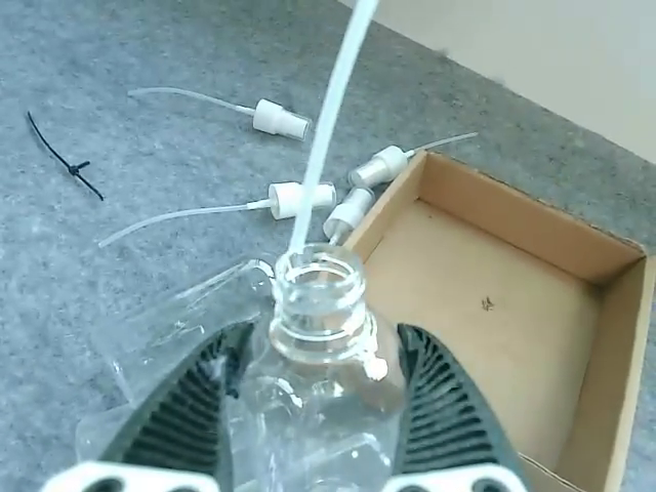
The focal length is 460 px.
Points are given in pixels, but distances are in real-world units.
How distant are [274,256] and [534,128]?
27.3 centimetres

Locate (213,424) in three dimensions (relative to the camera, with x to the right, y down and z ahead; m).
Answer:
(-0.024, 0.035, 0.090)

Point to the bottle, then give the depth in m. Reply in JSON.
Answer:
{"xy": [321, 308], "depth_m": 0.104}

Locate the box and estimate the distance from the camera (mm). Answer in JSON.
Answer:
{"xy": [510, 213], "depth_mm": 302}

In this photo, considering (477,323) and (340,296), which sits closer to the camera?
(340,296)

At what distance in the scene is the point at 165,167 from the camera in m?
0.319

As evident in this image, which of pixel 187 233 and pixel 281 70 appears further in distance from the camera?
pixel 281 70

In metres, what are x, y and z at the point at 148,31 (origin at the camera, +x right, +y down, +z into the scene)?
(-0.175, -0.197, 0.424)

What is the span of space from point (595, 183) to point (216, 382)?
1.212ft

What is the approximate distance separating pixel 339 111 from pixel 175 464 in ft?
1.130

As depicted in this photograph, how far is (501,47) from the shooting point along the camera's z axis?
435mm

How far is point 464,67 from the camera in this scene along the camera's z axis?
46.4 cm

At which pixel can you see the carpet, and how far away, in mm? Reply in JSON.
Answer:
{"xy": [124, 123], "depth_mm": 341}

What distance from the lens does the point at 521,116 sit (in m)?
0.422

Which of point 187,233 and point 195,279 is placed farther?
point 187,233

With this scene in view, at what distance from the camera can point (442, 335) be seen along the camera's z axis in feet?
0.865

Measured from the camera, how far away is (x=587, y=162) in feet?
1.284

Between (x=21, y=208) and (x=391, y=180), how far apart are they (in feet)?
0.780

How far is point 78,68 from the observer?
375 millimetres

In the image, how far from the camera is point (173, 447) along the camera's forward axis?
0.268 feet
